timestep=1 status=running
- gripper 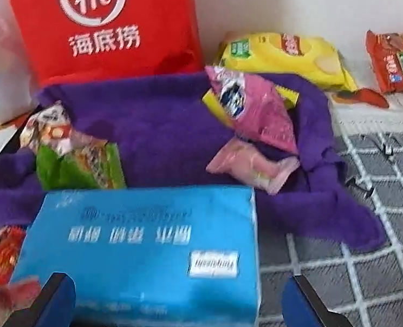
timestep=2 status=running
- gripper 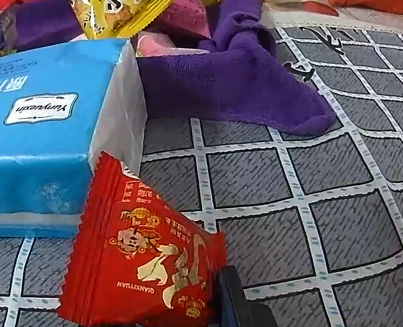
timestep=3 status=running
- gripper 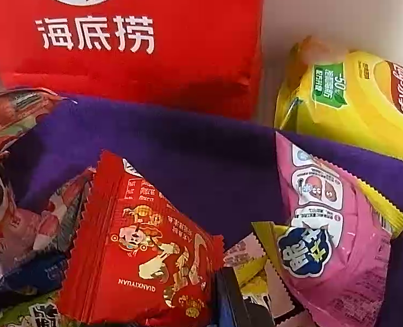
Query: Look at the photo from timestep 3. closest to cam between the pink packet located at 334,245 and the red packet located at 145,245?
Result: The red packet
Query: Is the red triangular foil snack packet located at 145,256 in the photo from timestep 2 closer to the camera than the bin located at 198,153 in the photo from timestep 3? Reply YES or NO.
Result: YES
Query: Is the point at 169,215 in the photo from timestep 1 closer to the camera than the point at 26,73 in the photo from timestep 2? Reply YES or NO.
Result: NO
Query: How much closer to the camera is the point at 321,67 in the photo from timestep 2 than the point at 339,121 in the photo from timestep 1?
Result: 138 millimetres
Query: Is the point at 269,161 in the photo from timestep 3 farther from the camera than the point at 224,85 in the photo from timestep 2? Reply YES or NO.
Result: YES
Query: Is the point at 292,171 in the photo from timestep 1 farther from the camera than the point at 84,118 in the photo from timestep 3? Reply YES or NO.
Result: YES
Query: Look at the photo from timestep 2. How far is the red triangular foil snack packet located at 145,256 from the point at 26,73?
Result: ~100 millimetres
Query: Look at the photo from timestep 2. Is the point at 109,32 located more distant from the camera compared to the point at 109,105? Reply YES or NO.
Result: YES
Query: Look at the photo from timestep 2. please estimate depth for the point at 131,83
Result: ~153 millimetres
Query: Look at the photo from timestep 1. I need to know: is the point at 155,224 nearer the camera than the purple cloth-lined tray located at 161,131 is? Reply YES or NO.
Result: YES
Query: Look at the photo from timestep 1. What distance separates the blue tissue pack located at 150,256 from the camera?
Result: ~183 millimetres
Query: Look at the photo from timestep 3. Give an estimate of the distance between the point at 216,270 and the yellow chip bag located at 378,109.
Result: ~195 millimetres
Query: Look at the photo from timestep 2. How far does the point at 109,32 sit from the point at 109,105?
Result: ~116 millimetres
